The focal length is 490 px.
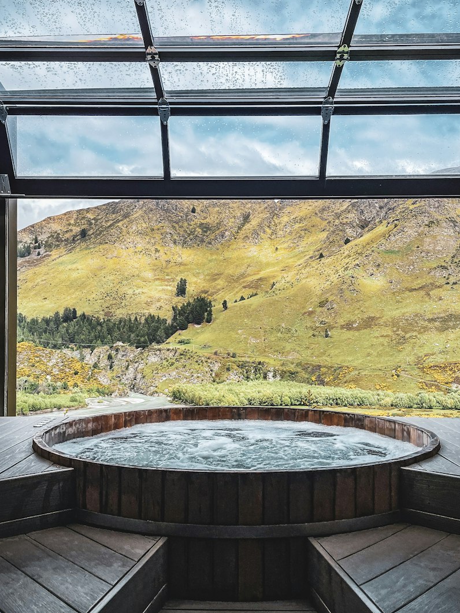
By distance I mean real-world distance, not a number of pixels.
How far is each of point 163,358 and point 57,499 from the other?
9550 mm

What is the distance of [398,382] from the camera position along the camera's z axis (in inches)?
445

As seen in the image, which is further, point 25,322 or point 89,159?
point 25,322

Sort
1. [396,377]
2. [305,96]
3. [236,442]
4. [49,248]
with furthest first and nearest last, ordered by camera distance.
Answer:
[49,248], [396,377], [305,96], [236,442]

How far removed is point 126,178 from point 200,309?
9.13 m

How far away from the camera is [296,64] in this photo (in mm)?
3383

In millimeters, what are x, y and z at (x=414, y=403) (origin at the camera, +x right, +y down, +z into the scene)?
(3115, 1630, 8360)

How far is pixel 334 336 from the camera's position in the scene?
12.3 metres

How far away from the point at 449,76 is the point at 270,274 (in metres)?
10.3

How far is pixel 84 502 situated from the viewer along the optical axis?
1918mm

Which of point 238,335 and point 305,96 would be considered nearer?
point 305,96

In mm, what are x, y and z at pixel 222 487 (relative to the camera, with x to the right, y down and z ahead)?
(-26, 650, 1790)

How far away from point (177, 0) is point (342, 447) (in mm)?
2834

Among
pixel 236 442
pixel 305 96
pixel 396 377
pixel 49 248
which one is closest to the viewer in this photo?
pixel 236 442

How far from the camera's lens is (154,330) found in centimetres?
1186

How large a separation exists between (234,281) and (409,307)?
4667mm

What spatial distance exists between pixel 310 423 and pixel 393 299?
9804 millimetres

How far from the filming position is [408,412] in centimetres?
798

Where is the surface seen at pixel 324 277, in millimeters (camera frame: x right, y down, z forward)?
(2563, -786, 13234)

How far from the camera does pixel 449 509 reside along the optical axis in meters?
1.83

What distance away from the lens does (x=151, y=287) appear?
44.2 ft

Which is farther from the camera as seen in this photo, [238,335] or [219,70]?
[238,335]

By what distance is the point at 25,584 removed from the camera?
1.39 meters
